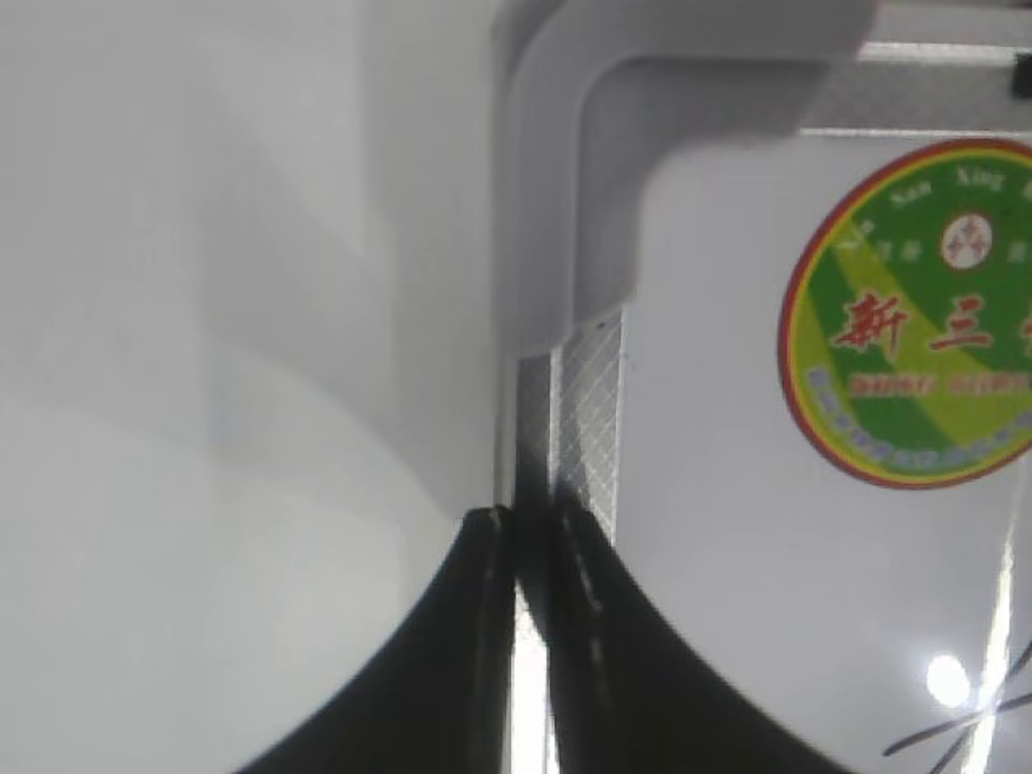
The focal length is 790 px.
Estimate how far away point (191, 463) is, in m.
0.118
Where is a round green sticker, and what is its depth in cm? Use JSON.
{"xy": [905, 347], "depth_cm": 12.3}
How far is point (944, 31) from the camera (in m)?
0.108
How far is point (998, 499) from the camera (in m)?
0.135
